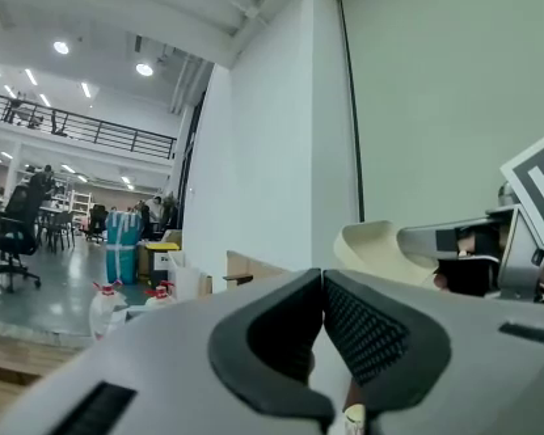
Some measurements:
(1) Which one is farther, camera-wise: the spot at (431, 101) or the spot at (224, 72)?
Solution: spot at (224, 72)
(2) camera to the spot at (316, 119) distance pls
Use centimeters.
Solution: 59.8
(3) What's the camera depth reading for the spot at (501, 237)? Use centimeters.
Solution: 8.4
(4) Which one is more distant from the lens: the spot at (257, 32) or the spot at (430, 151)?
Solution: spot at (257, 32)
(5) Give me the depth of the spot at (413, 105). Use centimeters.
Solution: 47.3
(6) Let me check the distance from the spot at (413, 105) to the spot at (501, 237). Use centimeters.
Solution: 63.0
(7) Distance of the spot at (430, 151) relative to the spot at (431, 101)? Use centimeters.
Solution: 17.7
